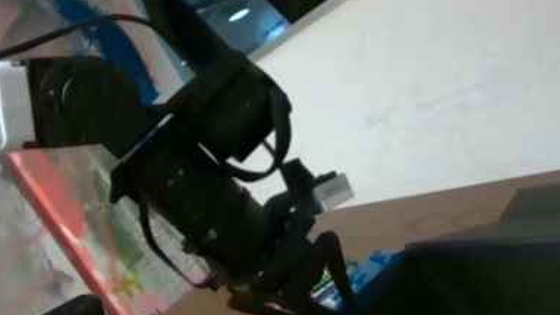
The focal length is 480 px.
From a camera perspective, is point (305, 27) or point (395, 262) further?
point (305, 27)

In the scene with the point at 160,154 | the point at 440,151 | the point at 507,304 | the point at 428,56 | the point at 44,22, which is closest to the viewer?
the point at 160,154

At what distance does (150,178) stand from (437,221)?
0.486 metres

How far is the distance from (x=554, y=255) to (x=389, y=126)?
1.703 feet

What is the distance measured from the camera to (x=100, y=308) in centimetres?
10.0

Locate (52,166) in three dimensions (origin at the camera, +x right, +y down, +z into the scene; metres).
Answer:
(-0.542, 0.021, 1.201)

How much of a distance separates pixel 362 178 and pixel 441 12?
392 mm

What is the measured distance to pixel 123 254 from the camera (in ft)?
4.116

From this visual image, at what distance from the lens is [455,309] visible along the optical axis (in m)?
0.454

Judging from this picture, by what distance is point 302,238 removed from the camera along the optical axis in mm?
346

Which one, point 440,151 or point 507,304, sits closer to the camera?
point 507,304

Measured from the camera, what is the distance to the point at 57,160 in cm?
120.9

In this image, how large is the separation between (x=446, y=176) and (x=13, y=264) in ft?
3.209

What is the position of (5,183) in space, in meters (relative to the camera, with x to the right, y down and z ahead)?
(-0.624, 0.060, 1.154)

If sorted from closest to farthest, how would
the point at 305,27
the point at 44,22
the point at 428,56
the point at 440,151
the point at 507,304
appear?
1. the point at 507,304
2. the point at 428,56
3. the point at 440,151
4. the point at 305,27
5. the point at 44,22

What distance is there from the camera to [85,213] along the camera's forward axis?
122.5cm

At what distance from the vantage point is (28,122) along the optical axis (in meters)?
0.305

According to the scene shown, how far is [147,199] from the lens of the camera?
341 mm

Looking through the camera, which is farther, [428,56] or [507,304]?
[428,56]

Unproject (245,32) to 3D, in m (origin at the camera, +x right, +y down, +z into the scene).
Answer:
(-0.085, -0.321, 1.242)

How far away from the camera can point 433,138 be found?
79.2 centimetres

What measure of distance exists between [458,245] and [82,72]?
33.9cm

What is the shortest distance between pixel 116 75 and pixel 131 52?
106.4cm
